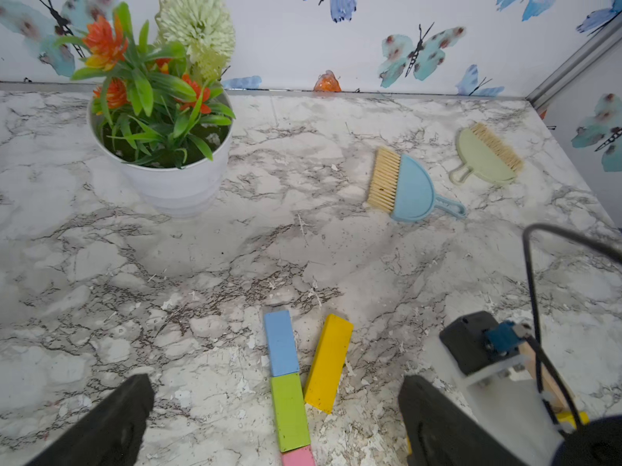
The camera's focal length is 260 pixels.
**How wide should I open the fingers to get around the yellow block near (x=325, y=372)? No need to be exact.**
approximately 3 centimetres

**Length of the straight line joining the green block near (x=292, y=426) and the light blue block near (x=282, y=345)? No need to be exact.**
approximately 7 centimetres

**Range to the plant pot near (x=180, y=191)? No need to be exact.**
approximately 25 centimetres

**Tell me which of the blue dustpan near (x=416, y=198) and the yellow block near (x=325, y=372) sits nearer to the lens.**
the yellow block

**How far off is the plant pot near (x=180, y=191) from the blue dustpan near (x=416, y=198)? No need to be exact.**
approximately 34 centimetres

